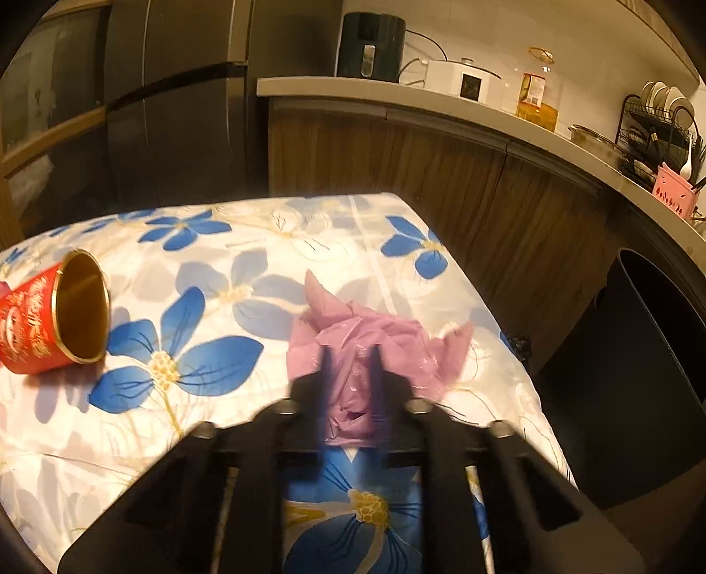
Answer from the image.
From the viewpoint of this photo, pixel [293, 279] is 19.3 cm away.
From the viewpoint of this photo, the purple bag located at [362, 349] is 12.6 cm away.
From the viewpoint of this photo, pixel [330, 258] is 22.2 cm away.
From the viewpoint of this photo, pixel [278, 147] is 65.7 cm away.
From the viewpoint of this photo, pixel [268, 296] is 17.3 cm away.
